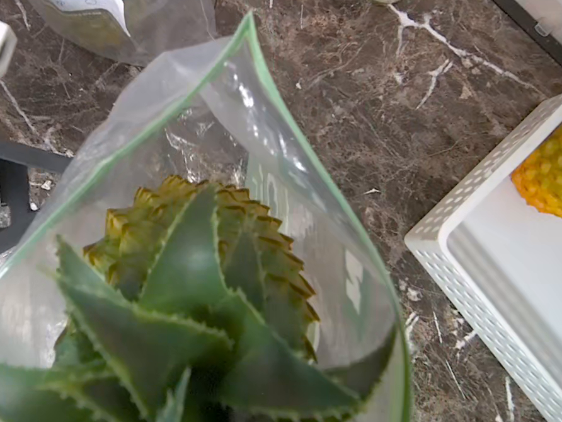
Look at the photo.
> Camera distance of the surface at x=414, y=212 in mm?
I'd estimate 519 millimetres.
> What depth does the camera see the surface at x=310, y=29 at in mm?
Close to 494 millimetres.
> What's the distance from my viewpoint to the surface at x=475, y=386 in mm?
The depth is 530 millimetres.
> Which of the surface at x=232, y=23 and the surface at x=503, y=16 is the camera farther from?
The surface at x=503, y=16 lies farther out.
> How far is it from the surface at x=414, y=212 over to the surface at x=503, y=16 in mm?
About 252 millimetres, straight-line.
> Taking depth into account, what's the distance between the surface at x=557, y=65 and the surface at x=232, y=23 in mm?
Approximately 390 millimetres.
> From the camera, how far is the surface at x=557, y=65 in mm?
The surface at x=557, y=65 sits about 574 millimetres away.
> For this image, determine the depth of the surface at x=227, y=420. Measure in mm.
The camera is 78 millimetres from the surface at x=227, y=420.
